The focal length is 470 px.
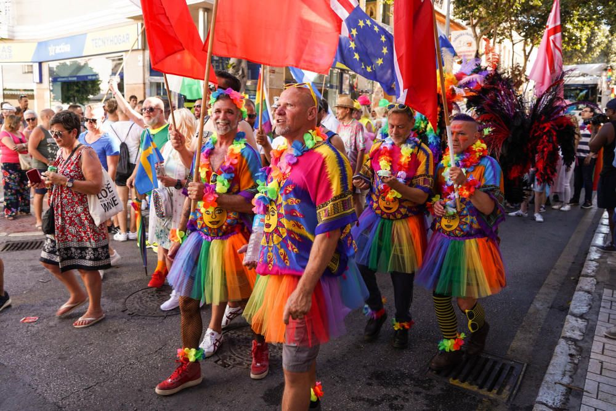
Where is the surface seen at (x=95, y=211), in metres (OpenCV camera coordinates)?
(-2.05, 0.05, 4.54)

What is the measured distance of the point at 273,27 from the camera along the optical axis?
3949 millimetres

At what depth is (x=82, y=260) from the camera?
454 cm

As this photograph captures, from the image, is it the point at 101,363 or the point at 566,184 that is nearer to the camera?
the point at 101,363

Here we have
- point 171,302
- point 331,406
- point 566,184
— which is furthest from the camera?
point 566,184

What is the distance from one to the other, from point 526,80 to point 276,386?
14.0 ft

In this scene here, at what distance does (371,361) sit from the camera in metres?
3.96

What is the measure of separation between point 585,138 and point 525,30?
9.23m

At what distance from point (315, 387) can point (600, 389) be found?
2178mm

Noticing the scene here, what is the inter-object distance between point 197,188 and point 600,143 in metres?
6.67

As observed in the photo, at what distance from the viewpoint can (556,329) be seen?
4.64 m

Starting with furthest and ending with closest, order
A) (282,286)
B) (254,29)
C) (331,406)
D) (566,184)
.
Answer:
1. (566,184)
2. (254,29)
3. (331,406)
4. (282,286)

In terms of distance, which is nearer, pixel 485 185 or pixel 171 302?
pixel 485 185

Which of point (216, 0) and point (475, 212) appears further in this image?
point (475, 212)

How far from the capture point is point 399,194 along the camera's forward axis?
4.01m

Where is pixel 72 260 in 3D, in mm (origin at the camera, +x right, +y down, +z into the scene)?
(-2269, 535, 4539)

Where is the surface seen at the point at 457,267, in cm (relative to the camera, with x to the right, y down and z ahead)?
(119, 49, 374)

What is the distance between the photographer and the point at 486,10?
56.5ft

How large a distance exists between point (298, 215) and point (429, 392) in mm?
1843

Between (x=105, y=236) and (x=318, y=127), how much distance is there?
2892 millimetres

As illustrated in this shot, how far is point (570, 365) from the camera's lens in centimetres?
382

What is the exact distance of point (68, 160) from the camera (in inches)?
177

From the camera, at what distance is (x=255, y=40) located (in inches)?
155
